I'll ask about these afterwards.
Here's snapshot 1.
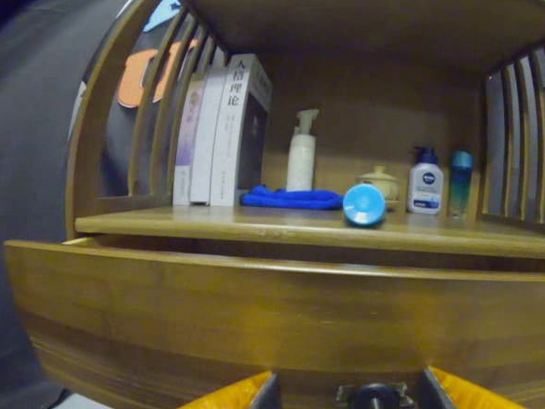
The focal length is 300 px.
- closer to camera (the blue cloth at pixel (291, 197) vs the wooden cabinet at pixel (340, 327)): wooden cabinet
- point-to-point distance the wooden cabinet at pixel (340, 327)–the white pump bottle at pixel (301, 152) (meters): 0.422
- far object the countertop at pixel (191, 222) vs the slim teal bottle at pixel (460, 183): slim teal bottle
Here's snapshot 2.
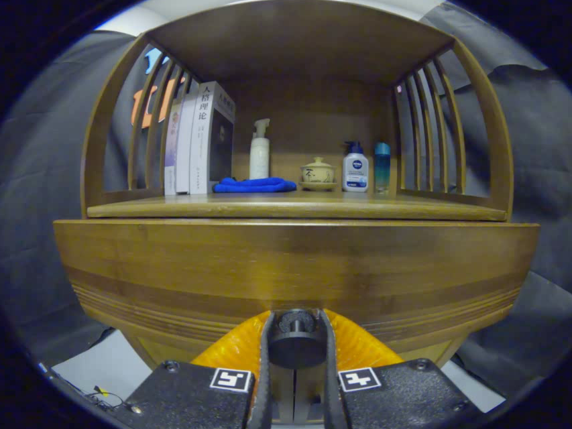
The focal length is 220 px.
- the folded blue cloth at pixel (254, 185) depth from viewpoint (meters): 0.397
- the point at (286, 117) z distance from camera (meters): 0.497
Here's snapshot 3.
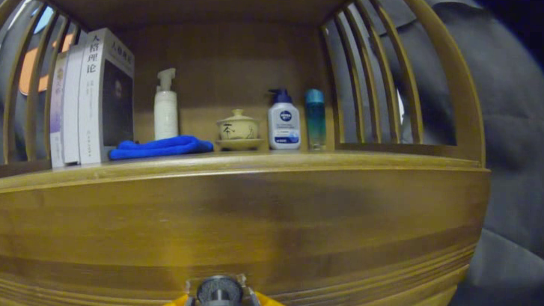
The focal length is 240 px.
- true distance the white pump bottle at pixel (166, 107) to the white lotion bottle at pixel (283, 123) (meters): 0.223
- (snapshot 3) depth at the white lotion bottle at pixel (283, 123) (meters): 0.469
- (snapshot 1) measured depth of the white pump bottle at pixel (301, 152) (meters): 0.511
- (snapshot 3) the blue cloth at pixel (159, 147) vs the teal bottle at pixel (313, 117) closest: blue cloth
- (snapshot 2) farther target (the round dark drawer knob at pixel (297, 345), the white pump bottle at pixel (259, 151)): white pump bottle
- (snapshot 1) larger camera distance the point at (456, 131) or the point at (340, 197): point at (456, 131)
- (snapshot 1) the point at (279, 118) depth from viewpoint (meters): 0.560
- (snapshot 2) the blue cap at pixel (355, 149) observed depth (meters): 0.478
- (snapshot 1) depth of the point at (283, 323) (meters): 0.130
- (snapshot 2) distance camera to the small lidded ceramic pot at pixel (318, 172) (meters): 0.449
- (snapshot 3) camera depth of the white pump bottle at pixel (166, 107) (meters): 0.410
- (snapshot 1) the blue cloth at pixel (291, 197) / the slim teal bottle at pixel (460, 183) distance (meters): 0.322
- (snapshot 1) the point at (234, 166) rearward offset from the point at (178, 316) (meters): 0.272
